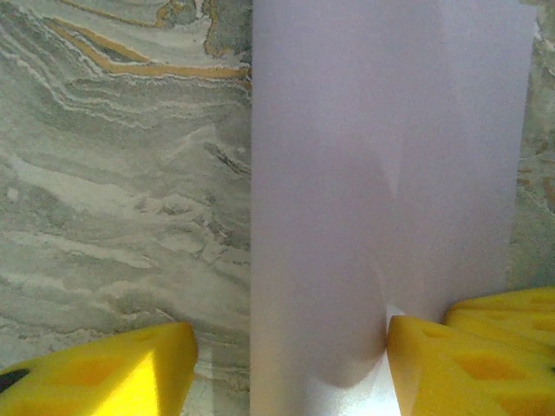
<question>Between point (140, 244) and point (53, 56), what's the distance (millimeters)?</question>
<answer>47</answer>
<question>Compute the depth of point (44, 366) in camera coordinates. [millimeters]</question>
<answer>66</answer>
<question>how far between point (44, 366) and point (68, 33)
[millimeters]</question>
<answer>71</answer>
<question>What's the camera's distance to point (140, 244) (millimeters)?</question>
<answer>85</answer>
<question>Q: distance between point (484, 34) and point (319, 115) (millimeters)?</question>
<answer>58</answer>
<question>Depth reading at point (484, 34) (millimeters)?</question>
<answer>98</answer>
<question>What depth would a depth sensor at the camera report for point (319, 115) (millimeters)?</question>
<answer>86</answer>
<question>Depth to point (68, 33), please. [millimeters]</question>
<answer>75</answer>
